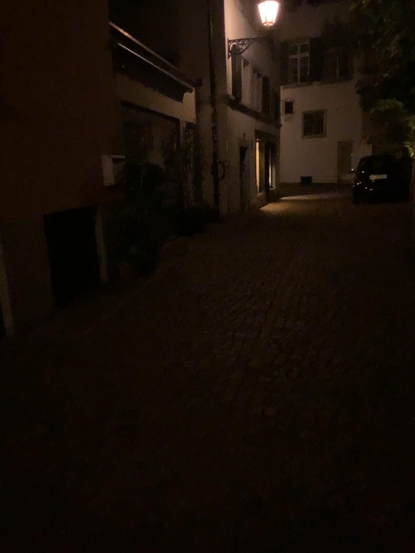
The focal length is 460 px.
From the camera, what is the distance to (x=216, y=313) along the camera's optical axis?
14.9 feet

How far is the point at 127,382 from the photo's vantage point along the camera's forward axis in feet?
10.3

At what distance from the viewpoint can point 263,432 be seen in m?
2.53

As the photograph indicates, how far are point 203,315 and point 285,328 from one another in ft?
2.76

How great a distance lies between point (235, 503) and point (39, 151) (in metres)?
3.59

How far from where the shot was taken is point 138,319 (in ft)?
14.5

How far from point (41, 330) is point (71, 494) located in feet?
7.50

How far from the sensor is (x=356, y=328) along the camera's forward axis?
157 inches

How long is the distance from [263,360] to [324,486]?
1395mm

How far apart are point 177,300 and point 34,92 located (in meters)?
2.46

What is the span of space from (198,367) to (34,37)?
3.37 metres

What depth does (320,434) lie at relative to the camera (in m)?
2.49

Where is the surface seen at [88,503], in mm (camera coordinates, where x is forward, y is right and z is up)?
(2033, -522, -1031)

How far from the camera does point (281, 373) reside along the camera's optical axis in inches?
127

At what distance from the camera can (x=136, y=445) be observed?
2439mm

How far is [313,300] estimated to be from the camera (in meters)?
4.86

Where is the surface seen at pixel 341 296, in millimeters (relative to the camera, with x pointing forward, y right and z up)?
(4953, 1454, -275)

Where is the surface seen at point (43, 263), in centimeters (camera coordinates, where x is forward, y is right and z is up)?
(438, -156, 7)
